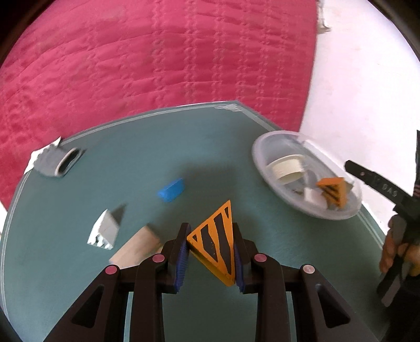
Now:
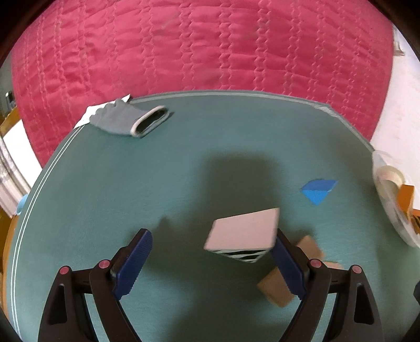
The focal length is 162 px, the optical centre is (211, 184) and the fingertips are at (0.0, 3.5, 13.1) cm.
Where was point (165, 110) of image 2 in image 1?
[78, 150]
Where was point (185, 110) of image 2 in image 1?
[94, 145]
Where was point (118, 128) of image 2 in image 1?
[50, 171]
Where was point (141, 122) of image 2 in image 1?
[61, 164]
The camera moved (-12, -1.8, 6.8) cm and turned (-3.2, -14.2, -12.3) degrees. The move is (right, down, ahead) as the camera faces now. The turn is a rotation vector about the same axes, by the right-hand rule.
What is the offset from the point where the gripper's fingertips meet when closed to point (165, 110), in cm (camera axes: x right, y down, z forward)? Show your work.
Match in image 1: (78, 150)
Lens distortion: too large to triangulate
Depth: about 25.3 cm
Right of the camera: about -7.9 cm
Down from the camera: about -12.9 cm
From the fingertips = (right, down, depth) - fingertips = (-7.9, -12.9, 25.3) - (0.0, 3.5, 13.1) = (-7.9, -16.4, 12.2) cm
If I closed now, would that point be between the fingertips? no
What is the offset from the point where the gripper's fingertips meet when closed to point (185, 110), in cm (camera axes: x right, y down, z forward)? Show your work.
Match in image 1: (94, 145)
Lens distortion: too large to triangulate
Depth: about 28.8 cm
Right of the camera: about -5.1 cm
Down from the camera: about -14.4 cm
From the fingertips = (right, down, depth) - fingertips = (-5.1, -14.4, 28.8) - (0.0, 3.5, 13.1) = (-5.1, -17.9, 15.7) cm
If I closed now, would that point be between the fingertips? no
